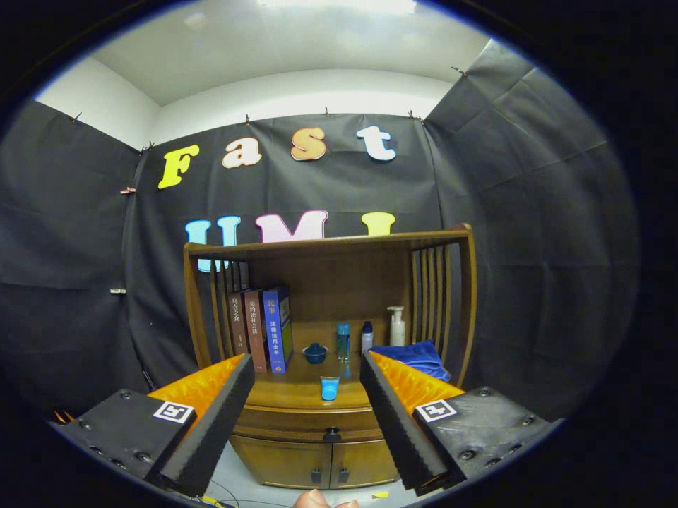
what's the real distance the slim blue bottle at 342,341 to the white pump bottle at 396,325
The distance separating the slim blue bottle at 342,341 and the white pump bottle at 396,325 is roughly 164 millimeters.
I'd like to know the distance between the dark blue lidded bowl at 315,353 and the small blue cup at 330,387.
The dark blue lidded bowl at 315,353 and the small blue cup at 330,387 are 174 millimeters apart.
Guess how far the spot at 244,130 is from the lens.
The camera is separated from the spot at 244,130 by 1155 millimeters.
Which one is less deep in the scene, the dark blue lidded bowl at 315,353 or the small blue cup at 330,387?
Between the small blue cup at 330,387 and the dark blue lidded bowl at 315,353, the nearer to the camera turns out to be the small blue cup.
Which is farther out, the folded blue cloth at 415,357 or the slim blue bottle at 342,341?
Between the folded blue cloth at 415,357 and the slim blue bottle at 342,341, the object deeper in the scene is the slim blue bottle.
